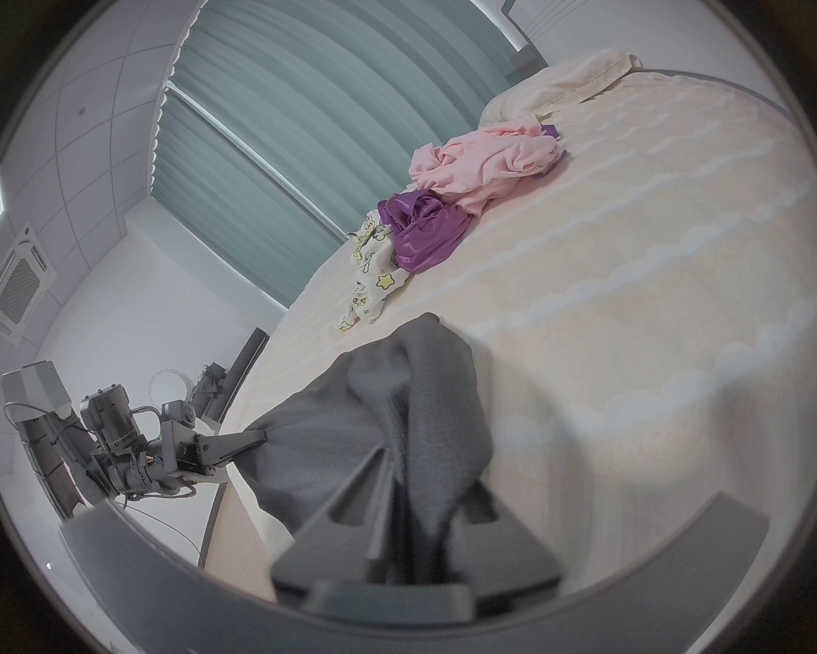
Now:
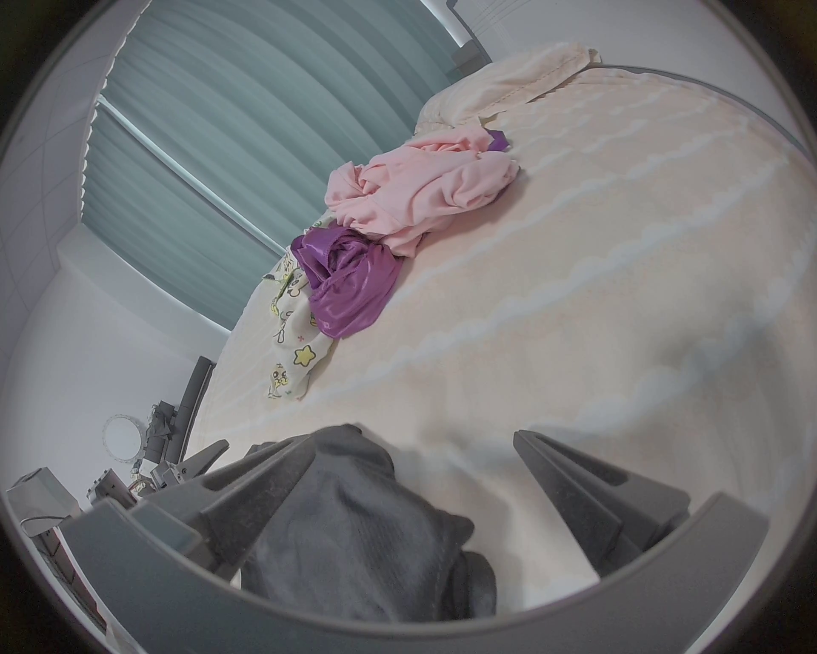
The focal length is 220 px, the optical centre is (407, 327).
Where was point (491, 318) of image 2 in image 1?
[540, 237]
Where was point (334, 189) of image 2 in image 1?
[417, 162]
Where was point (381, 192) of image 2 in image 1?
[458, 162]
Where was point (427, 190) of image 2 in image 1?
[493, 158]
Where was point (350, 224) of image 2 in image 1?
[431, 187]
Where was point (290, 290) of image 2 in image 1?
[376, 236]
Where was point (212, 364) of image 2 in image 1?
[267, 336]
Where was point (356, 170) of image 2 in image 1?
[435, 150]
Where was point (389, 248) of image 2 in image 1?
[461, 206]
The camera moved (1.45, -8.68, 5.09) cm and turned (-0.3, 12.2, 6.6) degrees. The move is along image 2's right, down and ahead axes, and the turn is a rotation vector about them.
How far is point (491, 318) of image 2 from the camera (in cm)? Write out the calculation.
Same point in image 1: (540, 237)
Lens distortion: too large to triangulate
Depth ≈ 14.1 cm
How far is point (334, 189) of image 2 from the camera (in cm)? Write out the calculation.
Same point in image 1: (417, 162)
Lens distortion: too large to triangulate
Depth ≈ 24.6 cm
